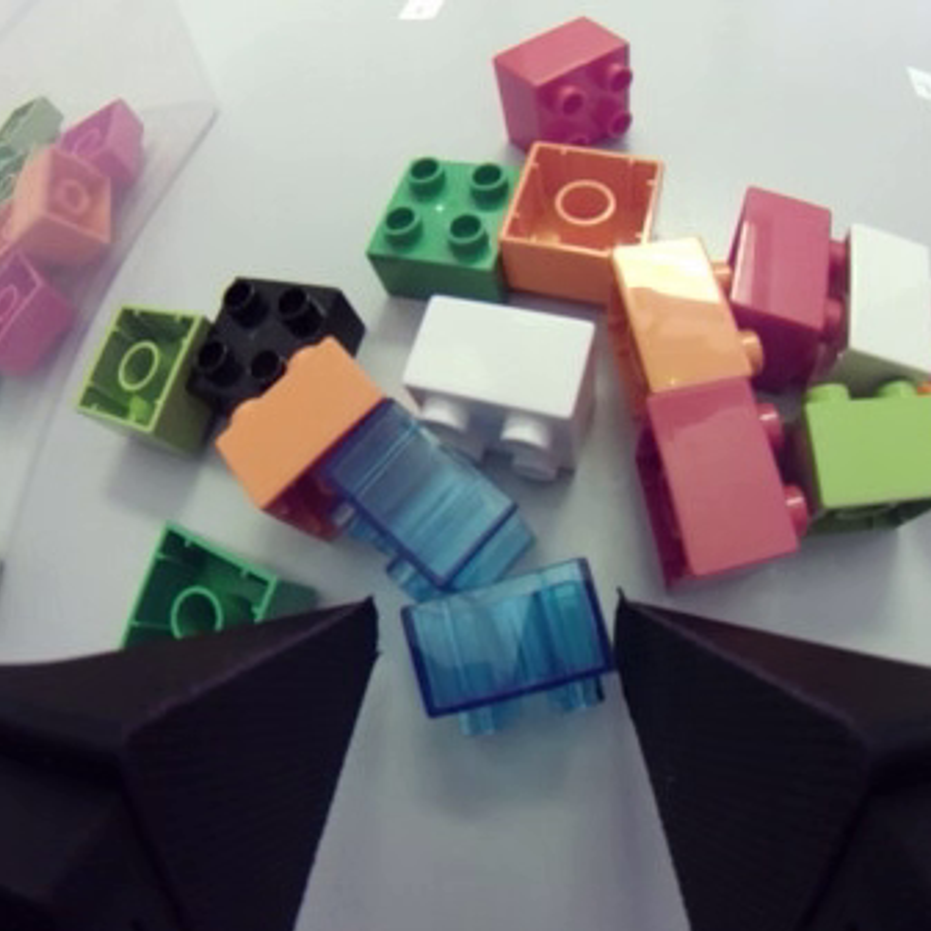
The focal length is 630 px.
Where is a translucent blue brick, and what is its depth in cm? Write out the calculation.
Position in the image: (506, 642)
Endpoints: (414, 674), (605, 627)
Apparent span = sqrt((605 - 414)^2 + (674 - 627)^2) = 197 px
True span: about 3.3 cm
Distance = focal length * true span / apparent span = 630 * 3.3 / 197 = 10.6 cm
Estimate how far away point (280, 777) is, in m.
0.068
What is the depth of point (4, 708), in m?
0.039
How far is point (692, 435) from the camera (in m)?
0.101
